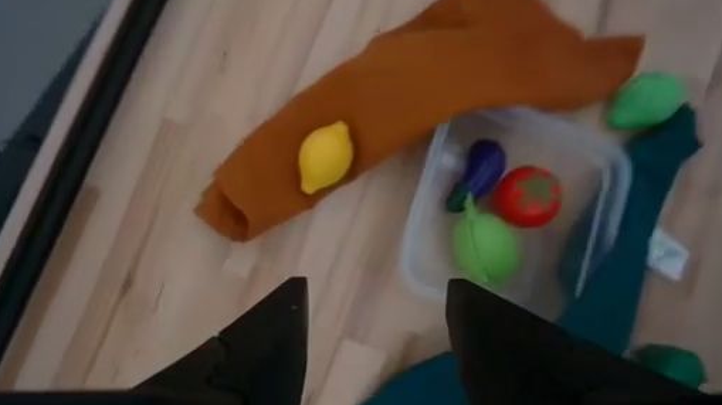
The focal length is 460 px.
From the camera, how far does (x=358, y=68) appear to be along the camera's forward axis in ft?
1.296

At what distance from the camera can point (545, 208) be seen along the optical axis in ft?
1.308

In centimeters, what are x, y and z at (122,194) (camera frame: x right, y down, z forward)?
(-20.2, -0.7, 37.9)

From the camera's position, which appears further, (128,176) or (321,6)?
(321,6)

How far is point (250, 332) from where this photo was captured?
74mm

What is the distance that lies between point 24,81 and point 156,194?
111.0 cm

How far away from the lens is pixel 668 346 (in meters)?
0.422

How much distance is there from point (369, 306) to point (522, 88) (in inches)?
8.88

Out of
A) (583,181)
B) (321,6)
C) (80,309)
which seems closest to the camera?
(80,309)

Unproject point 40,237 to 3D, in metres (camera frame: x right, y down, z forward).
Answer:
(-0.253, 0.027, 0.346)

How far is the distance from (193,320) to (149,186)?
121 millimetres

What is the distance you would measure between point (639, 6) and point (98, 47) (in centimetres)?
53.6

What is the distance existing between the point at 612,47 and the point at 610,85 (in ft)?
0.118

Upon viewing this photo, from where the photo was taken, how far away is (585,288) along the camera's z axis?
0.353 meters

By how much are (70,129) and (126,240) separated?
9.9cm

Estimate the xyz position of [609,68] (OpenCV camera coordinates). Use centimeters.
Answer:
(24.1, -13.0, 46.4)

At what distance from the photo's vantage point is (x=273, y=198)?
370mm

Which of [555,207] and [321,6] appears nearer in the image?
[555,207]

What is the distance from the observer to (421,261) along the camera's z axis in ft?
1.380

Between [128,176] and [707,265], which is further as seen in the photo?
[707,265]

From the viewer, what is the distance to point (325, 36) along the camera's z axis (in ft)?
1.422

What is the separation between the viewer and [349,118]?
0.398 m

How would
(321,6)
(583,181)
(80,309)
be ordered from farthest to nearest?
(583,181), (321,6), (80,309)
